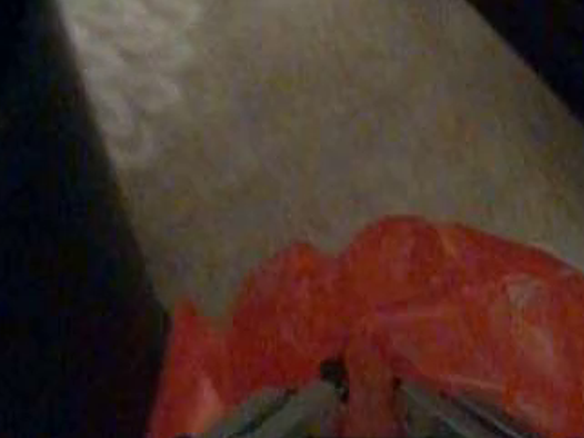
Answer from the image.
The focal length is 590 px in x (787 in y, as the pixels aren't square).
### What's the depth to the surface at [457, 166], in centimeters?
That's 50.1cm.

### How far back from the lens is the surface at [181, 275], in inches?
That's 18.6in.

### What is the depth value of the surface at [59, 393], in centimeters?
Looks like 25.7cm.

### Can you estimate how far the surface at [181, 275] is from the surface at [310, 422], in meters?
Estimated: 0.330m.

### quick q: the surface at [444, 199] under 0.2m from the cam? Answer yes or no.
no

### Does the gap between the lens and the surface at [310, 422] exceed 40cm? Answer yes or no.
no

